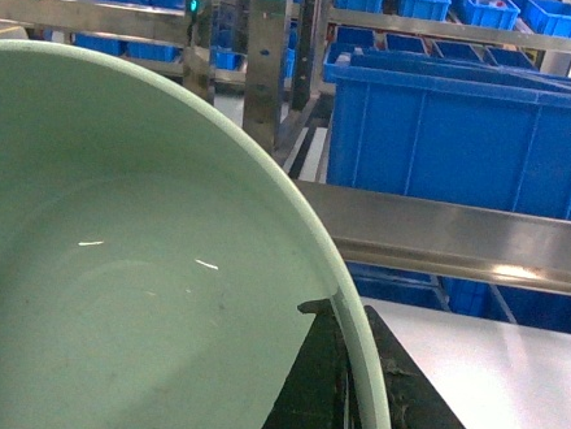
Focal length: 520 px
Looking from the camera, how much further away is the steel rail at column 497, row 248 than the spot at pixel column 81, row 377?
=> It's 0.519 m deeper.
Looking from the camera, how much further away is the spot at pixel column 531, row 237 than the green bowl at column 70, row 295?
=> It's 0.512 m deeper.
Looking from the camera, how much further away is the spot at pixel column 549, row 276 than the spot at pixel column 126, row 307?
=> It's 0.520 m deeper.
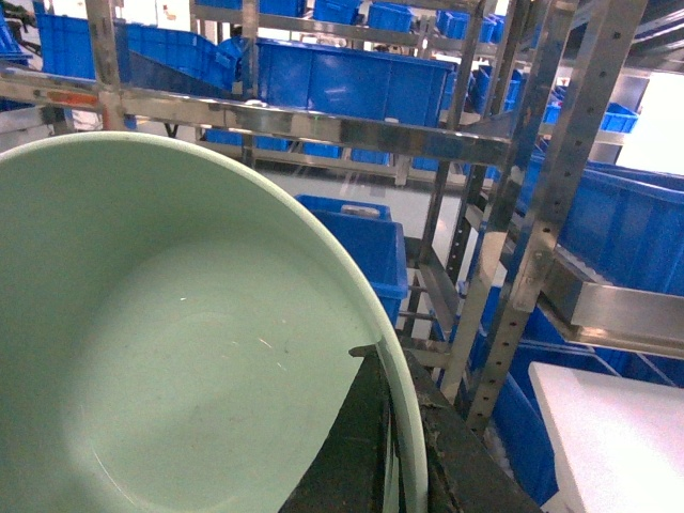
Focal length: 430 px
Looking from the camera, how much further away is the white table at column 609, row 428 than the green bowl at column 161, row 353?
=> It's 0.534 m deeper.
Looking from the camera, how much further away is the spot at pixel column 408, row 65 than the spot at pixel column 597, row 199?
=> It's 0.185 m deeper.
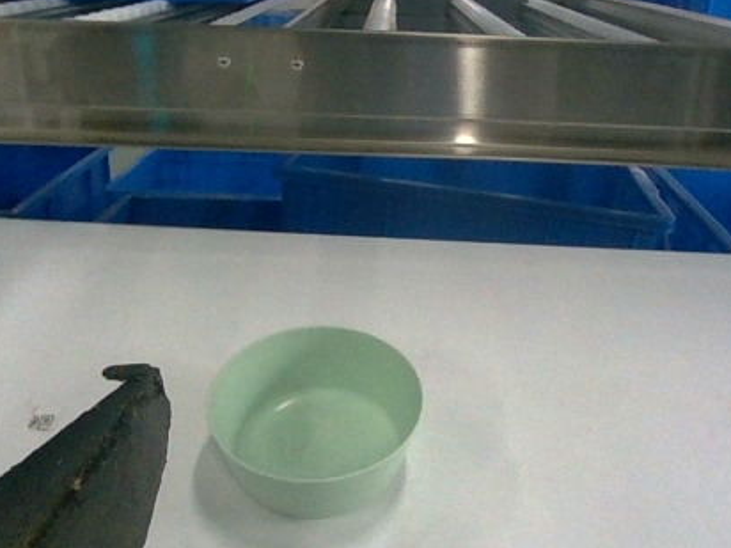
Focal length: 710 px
Looking from the camera, how much further away is the spot at pixel column 302, row 180 than the spot at pixel column 628, row 391?
=> It's 0.381 m deeper.
